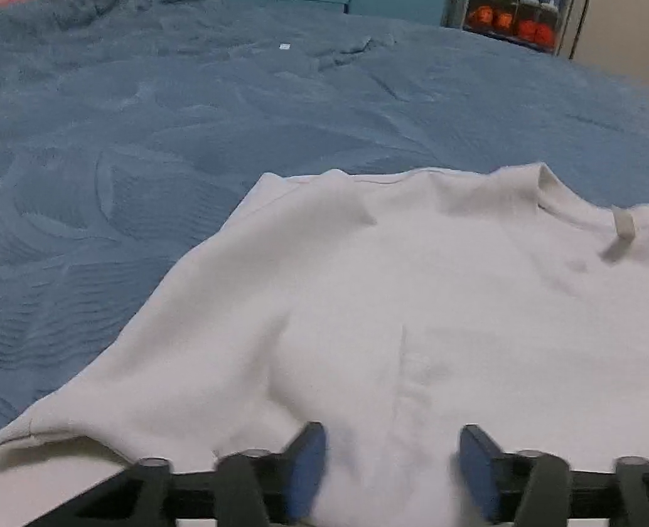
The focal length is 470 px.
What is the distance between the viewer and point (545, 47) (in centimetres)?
194.1

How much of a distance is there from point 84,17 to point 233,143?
0.90 meters

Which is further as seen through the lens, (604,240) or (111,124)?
(111,124)

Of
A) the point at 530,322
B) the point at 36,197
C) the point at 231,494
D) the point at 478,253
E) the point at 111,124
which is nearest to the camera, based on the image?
the point at 231,494

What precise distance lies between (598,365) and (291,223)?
157mm

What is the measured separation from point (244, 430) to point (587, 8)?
2.56 metres

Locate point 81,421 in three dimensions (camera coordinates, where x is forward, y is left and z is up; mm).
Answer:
(143, 87, -51)

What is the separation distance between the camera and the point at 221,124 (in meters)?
0.43

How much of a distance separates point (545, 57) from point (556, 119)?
0.49 metres

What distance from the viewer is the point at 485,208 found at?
29.2 cm

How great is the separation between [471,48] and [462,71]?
0.23 meters

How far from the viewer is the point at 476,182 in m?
0.29

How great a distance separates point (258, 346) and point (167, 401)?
4.4 centimetres

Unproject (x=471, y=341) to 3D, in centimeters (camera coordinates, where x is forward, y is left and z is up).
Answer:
(18.5, -6.0, -3.2)

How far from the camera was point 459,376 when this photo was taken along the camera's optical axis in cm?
16.9

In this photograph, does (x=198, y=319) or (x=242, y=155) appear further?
(x=242, y=155)

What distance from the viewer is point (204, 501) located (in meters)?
0.09

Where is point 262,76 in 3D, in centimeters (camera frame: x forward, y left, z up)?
(58.0, 8.6, 24.6)

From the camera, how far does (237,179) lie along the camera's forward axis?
34.6 centimetres

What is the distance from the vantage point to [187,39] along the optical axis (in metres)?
0.77

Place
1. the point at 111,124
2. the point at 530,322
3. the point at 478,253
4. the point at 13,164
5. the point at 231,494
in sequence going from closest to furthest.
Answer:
the point at 231,494, the point at 530,322, the point at 478,253, the point at 13,164, the point at 111,124

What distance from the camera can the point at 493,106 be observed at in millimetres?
527

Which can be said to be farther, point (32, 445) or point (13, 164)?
point (13, 164)
